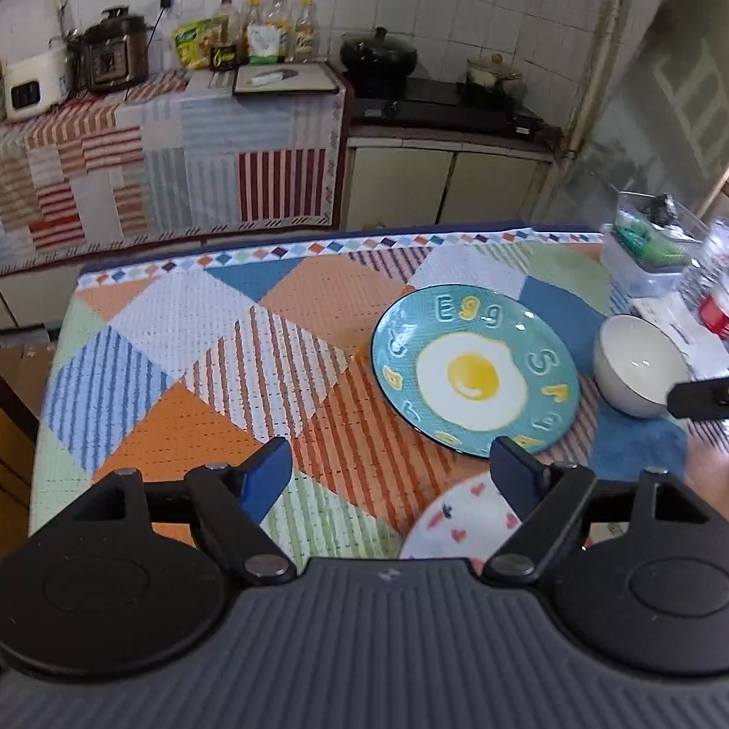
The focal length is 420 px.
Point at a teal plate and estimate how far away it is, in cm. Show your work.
Pixel: (470, 365)
Endpoints: (377, 325), (574, 417)
Apparent span = √((574 - 377)² + (417 - 325)²) = 217 px
Real span ≈ 19.6 cm
Depth = focal length · real span / apparent span = 420 · 19.6 / 217 = 37.9 cm
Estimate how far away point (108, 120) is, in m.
0.79
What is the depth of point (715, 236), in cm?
39.5
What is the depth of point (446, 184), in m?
1.28
